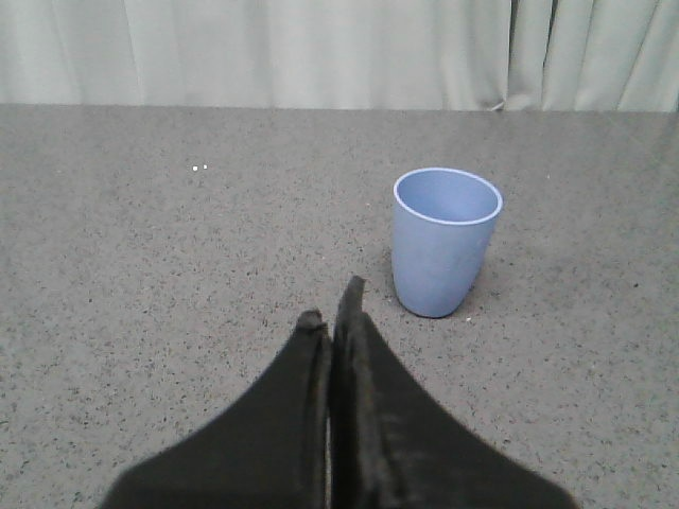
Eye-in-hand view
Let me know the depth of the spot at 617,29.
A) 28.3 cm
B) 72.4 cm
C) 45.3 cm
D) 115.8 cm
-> B) 72.4 cm
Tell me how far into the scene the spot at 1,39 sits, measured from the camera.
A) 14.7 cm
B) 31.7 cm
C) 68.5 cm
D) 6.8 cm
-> C) 68.5 cm
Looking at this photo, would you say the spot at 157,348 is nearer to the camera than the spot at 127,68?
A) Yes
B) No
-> A) Yes
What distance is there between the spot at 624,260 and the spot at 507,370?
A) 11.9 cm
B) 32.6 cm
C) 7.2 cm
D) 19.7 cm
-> D) 19.7 cm
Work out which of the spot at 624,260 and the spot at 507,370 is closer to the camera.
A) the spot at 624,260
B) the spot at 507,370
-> B) the spot at 507,370
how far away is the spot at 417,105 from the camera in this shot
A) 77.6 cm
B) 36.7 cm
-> A) 77.6 cm
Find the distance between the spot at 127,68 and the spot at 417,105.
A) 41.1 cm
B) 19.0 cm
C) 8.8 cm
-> A) 41.1 cm
